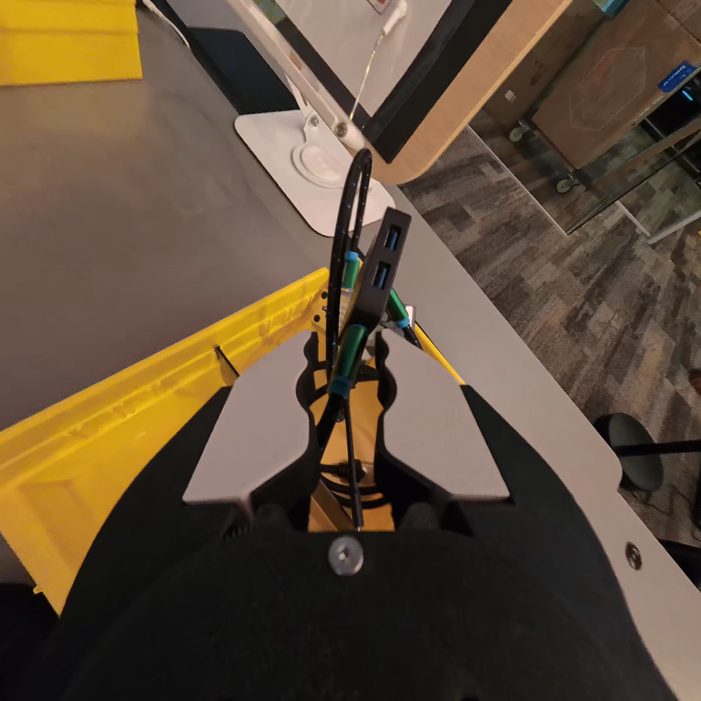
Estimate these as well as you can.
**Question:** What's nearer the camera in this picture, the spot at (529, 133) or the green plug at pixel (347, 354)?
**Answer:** the green plug at pixel (347, 354)

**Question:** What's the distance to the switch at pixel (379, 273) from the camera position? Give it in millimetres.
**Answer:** 131 millimetres

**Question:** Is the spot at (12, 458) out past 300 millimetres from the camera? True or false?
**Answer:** false

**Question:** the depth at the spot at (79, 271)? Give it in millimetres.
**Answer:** 277 millimetres

